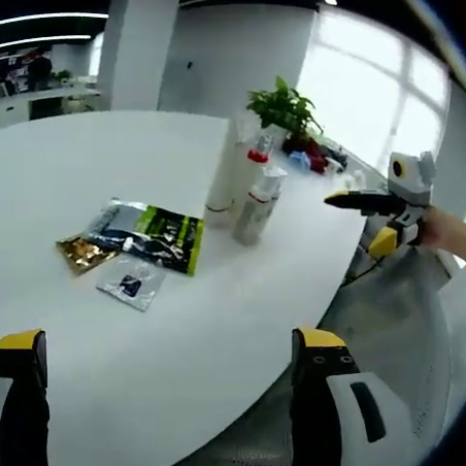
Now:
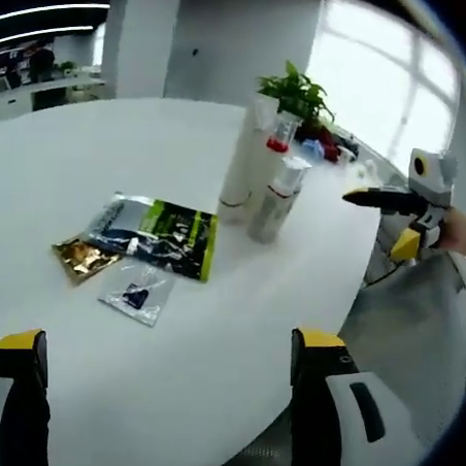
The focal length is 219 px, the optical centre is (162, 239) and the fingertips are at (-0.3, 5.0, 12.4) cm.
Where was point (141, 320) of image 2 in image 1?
[135, 305]
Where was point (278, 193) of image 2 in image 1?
[258, 199]
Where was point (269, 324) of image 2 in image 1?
[252, 315]
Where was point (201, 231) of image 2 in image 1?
[189, 233]
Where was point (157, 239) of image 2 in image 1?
[150, 238]
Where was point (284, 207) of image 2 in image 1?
[263, 211]
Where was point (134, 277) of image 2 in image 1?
[129, 270]
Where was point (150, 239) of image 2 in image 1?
[143, 238]
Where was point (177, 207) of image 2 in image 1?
[168, 212]
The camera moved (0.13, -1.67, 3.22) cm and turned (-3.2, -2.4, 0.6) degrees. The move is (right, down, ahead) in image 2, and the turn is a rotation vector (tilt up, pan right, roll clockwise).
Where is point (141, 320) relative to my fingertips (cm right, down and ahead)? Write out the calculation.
Match in image 1: (135, 305)
Lens distortion: small
Corrected for the turn = (135, 305) rotated by (3.2, 2.4, -0.6) degrees = (145, 292)
Shift in y = 292 − 320 = -28 px
Pixels from centre = 292 − 239 = 53 px
Depth = (focal length × move down − pixels from centre × move ahead) / shift = (219 × (-1.67) − 53 × 3.22) / (-28) = (-365.73 − 170.66) / (-28) = -536.39 / (-28) = 19.2 cm
Right of the camera ≈ -1.9 cm
Down from the camera ≈ 7.4 cm
From the fingertips = (right, down, depth) − fingertips = (-1.9, 7.4, 19.2) − (-0.3, 5.0, 12.4) = (-1.6, 2.4, 6.8) cm
Between the fingers? no
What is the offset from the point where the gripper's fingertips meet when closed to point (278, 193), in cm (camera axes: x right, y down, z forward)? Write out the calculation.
Match in image 1: (258, 199)
Lens distortion: too large to triangulate
Depth ≈ 23.2 cm
Right of the camera ≈ 14.0 cm
Down from the camera ≈ -5.6 cm
From the fingertips = (right, down, depth) − fingertips = (14.0, -5.6, 23.2) − (-0.3, 5.0, 12.4) = (14.3, -10.6, 10.8) cm
Between the fingers? no
